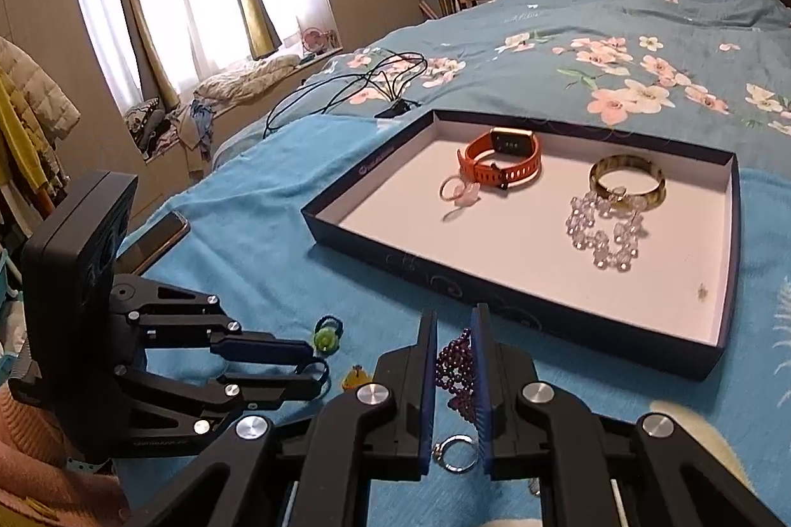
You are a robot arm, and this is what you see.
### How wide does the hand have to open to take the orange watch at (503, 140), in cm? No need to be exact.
about 7cm

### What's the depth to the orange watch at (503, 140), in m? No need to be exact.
about 0.34m

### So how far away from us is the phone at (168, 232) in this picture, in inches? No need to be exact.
about 14in

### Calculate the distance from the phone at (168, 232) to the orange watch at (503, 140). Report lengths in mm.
about 386mm

